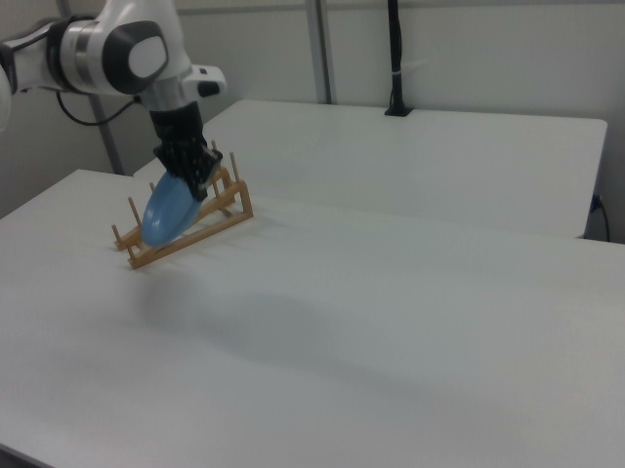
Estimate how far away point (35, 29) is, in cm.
79.6
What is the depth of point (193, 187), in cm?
100.0
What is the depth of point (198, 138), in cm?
93.5
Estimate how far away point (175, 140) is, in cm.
91.8
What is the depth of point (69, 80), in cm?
79.0
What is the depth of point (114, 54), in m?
0.747
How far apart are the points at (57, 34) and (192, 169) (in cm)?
28.2
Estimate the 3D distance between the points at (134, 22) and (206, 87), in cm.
14.7
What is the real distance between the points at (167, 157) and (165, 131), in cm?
9.0
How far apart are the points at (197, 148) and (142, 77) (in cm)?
17.6
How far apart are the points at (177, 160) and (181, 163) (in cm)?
0.8
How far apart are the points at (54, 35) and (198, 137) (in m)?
0.248
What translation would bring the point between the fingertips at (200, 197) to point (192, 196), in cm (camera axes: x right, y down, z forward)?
-1.2, -0.1, -0.9
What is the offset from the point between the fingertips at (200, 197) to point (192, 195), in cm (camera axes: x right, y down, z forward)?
-1.1, -0.3, -1.1
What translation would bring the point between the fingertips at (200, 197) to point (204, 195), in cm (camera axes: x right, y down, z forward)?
1.0, -0.2, -1.7
